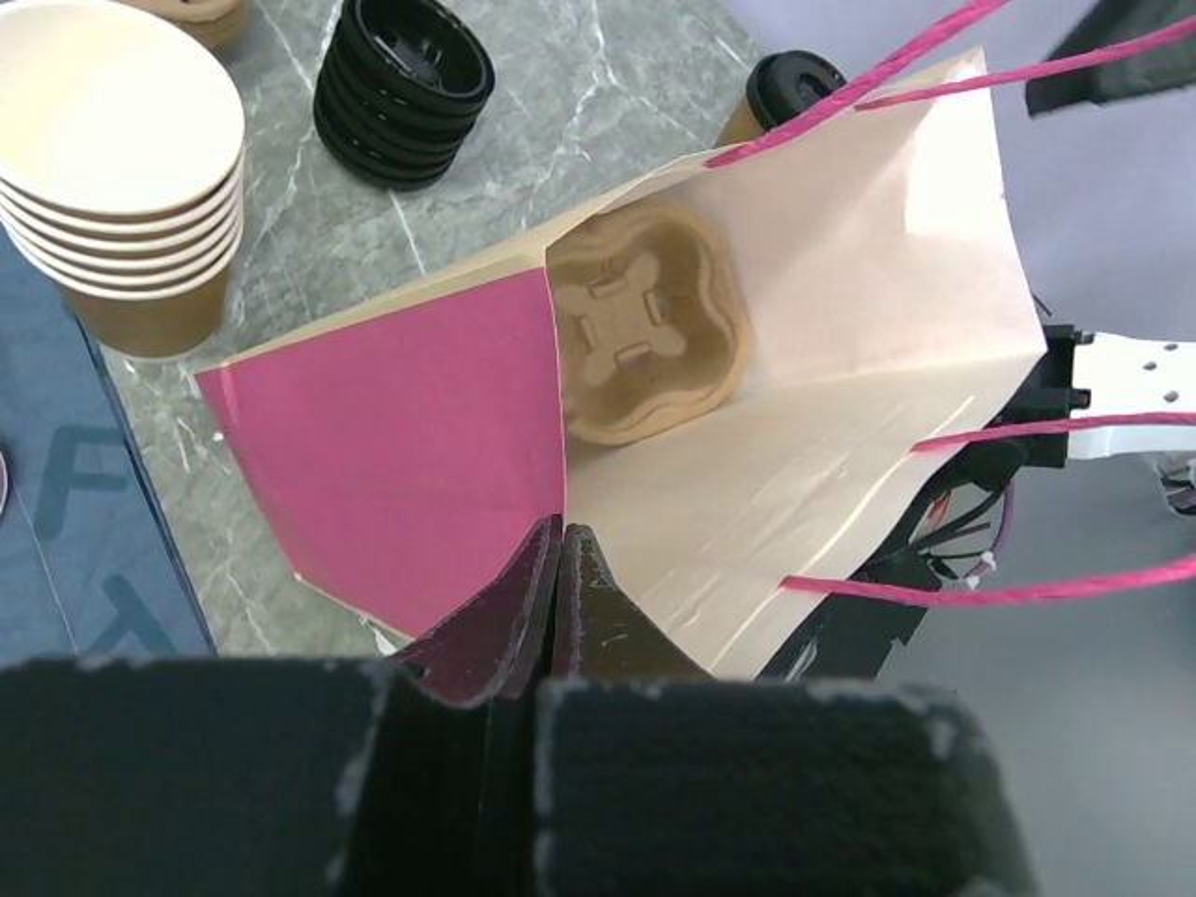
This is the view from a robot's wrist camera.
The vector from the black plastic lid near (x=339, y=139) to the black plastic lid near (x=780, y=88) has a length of 12 in.
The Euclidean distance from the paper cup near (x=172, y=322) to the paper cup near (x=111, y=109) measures 4 in.
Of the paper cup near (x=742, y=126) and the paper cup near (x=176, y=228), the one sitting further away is the paper cup near (x=742, y=126).
